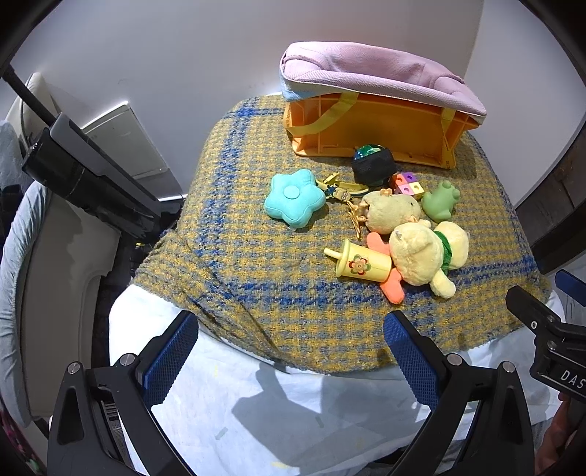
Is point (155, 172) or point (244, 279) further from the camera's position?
point (155, 172)

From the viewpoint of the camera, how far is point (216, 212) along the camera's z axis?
30.1 cm

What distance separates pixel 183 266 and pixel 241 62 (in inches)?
18.40

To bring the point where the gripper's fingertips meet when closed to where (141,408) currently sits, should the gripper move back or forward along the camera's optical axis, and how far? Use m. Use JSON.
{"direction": "back", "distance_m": 0.089}

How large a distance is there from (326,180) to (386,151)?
93 millimetres

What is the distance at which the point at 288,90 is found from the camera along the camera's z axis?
0.742ft

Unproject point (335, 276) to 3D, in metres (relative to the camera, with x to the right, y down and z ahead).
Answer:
(0.052, 0.033, 0.251)

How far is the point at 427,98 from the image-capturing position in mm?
191

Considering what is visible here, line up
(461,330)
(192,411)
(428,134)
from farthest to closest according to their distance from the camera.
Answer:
(428,134)
(461,330)
(192,411)

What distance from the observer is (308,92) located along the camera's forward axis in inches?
8.61

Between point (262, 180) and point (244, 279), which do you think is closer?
point (244, 279)

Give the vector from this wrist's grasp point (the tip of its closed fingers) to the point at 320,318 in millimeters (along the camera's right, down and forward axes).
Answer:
(34, 40, 101)

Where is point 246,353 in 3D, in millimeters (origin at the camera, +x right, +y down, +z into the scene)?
(-42, 102, 200)

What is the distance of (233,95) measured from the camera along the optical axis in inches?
18.32

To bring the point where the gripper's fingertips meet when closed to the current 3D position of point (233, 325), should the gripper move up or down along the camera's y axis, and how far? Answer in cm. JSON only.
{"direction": "down", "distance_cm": 4.3}

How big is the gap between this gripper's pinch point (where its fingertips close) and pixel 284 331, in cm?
11.2

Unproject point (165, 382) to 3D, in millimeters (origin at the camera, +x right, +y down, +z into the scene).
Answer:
(-49, 53, 68)

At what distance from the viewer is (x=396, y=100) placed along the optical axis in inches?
8.53

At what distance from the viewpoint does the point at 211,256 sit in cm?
27.3

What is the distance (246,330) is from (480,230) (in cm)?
36.3

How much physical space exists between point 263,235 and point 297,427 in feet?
0.729

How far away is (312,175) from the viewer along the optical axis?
286mm

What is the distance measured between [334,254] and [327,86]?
196mm

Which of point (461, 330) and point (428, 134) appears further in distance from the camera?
point (428, 134)

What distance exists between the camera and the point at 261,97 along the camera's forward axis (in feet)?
1.405

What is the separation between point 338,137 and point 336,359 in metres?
0.298

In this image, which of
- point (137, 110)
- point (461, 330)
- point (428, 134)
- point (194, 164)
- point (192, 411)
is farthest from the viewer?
point (194, 164)
